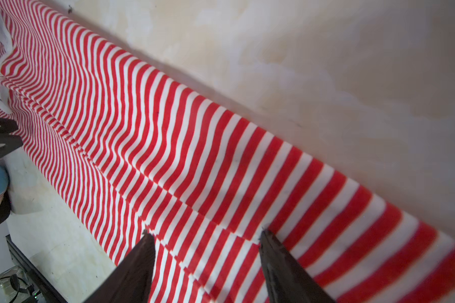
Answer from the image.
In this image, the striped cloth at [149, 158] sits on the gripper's left.
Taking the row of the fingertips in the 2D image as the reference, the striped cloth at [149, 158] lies above it.
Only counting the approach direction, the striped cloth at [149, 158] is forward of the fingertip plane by 5.0 centimeters.
